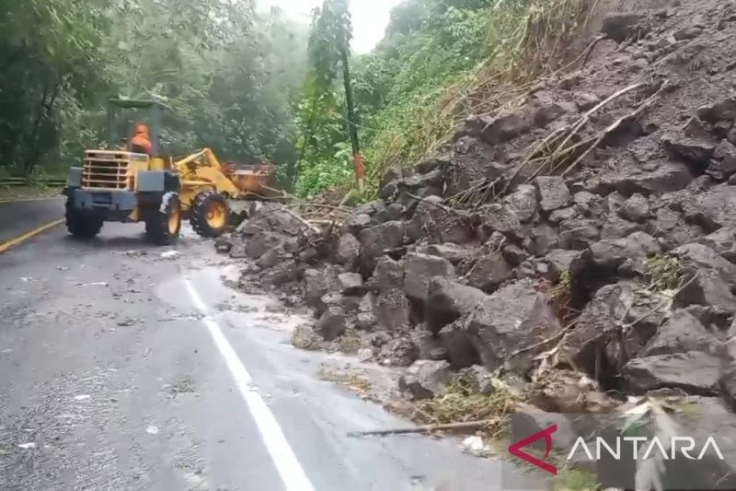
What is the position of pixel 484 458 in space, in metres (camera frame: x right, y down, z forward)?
(0.82, 1.50, 5.58)

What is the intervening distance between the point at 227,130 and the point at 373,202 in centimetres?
2985

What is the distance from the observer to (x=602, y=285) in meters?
7.38

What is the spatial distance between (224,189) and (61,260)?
6772mm

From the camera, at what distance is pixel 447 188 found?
37.1ft

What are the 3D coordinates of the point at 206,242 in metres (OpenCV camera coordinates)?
(-3.74, -0.06, 18.34)

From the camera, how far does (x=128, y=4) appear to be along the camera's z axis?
2962cm

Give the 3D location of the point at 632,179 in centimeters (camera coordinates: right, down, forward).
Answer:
(293, -73, 877)

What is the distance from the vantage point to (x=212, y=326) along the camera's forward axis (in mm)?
9680

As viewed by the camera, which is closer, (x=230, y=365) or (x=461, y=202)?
(x=230, y=365)

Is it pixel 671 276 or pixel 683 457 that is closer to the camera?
pixel 683 457

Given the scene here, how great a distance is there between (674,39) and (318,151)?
2034 centimetres

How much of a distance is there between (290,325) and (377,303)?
1.26 m

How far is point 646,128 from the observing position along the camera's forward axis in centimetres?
973

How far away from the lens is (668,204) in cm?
802

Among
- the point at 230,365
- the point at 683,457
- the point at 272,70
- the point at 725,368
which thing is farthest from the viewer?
the point at 272,70

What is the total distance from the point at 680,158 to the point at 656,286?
2.70 metres

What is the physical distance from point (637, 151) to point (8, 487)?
7.54 metres

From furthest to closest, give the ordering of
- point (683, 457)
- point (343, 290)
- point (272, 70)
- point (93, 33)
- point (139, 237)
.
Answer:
point (272, 70)
point (93, 33)
point (139, 237)
point (343, 290)
point (683, 457)

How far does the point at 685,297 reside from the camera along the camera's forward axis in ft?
20.8

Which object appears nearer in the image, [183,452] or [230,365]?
[183,452]

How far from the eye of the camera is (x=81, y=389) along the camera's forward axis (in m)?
6.86

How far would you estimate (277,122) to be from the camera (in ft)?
139
